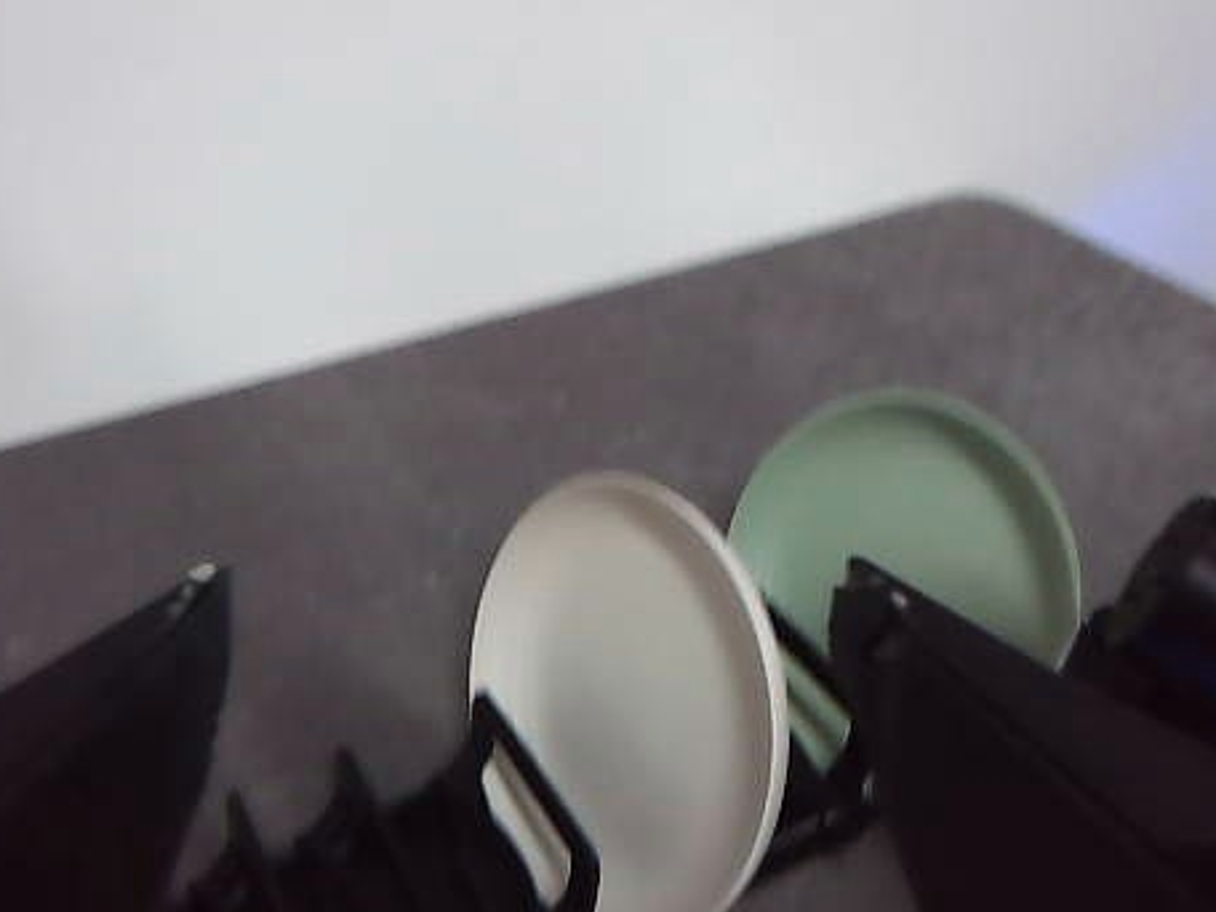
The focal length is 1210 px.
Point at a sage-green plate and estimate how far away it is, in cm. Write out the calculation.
Position in the image: (910, 532)
Edges: (735, 512), (1070, 531)
Apparent size = sqrt((1070 - 735)**2 + (531 - 512)**2) = 336 px
Physical size ~ 17.9 cm
Depth = focal length * physical size / apparent size = 1210 * 17.9 / 336 = 64.5 cm
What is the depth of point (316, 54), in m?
0.83
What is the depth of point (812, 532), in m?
0.66
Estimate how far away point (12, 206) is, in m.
0.78
